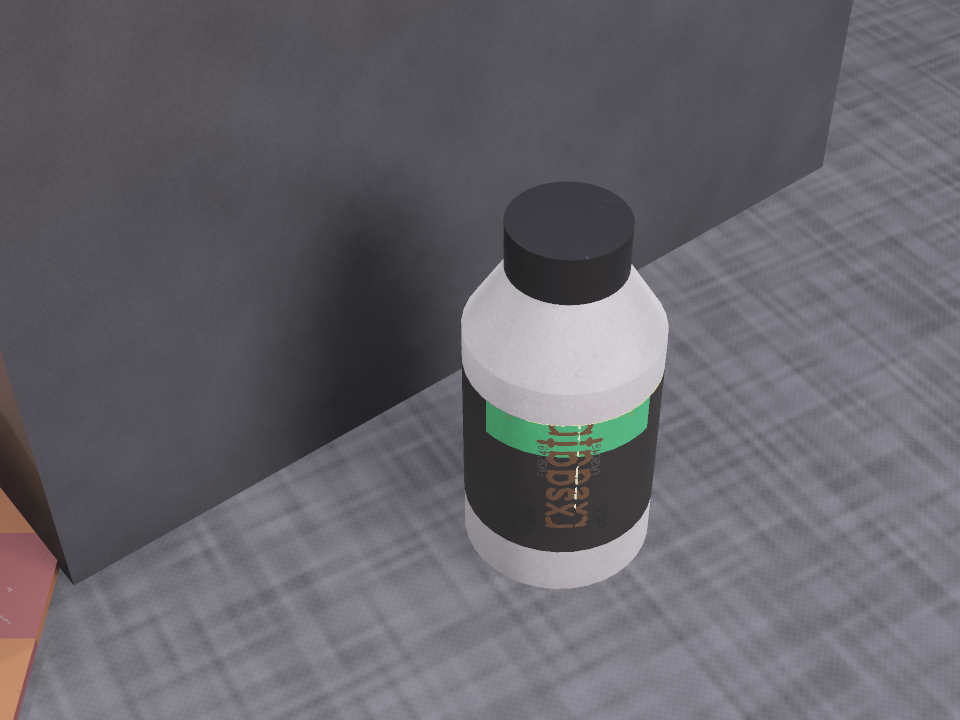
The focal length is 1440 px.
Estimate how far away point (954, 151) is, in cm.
52.8
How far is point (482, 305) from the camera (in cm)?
34.3
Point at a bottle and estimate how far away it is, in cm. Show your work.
Pixel: (562, 392)
Opposite edges: (462, 385), (662, 385)
Span in pixels = 662 - 462 = 200 px
Actual span: about 4.9 cm
Depth = focal length * actual span / span in pixels = 1440 * 4.9 / 200 = 35.3 cm
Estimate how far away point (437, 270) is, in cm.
41.0
